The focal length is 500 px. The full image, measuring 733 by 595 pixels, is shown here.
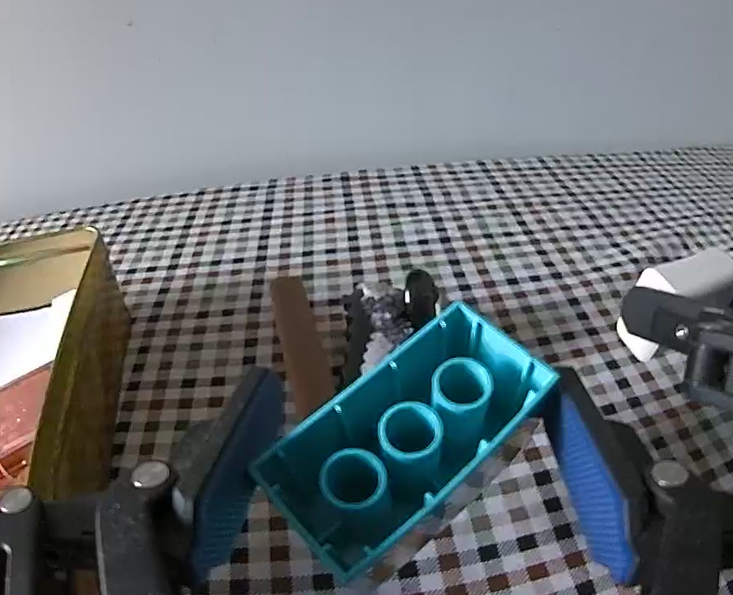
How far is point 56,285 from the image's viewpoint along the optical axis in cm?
24.5

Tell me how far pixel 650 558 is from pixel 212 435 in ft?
0.258

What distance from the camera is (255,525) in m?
0.165

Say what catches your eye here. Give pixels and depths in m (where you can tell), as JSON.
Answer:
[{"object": "checked tablecloth", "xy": [507, 224], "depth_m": 0.318}, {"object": "plug", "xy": [693, 276], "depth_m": 0.157}, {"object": "brown bar", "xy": [298, 337]}, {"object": "gold tin box", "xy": [85, 329], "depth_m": 0.190}, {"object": "teal toy brick", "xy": [401, 443]}]

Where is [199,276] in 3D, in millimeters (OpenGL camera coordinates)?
(-100, 11, -284)

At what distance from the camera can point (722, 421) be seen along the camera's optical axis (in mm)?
179

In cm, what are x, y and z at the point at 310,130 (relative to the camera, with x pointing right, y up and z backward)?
(-4.7, 13.1, -37.8)

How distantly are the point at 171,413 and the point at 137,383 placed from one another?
2.8 centimetres

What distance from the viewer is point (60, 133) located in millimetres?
341

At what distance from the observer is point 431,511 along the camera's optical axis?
0.287 ft

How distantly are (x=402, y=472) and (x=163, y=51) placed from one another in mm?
350

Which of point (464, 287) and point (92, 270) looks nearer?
point (92, 270)

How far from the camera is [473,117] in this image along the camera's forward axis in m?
0.391

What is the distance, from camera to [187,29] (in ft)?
1.026

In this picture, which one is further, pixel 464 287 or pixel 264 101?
pixel 264 101

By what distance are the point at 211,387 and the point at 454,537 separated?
124 mm

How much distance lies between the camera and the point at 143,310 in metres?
0.260

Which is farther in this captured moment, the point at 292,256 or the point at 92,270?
the point at 292,256
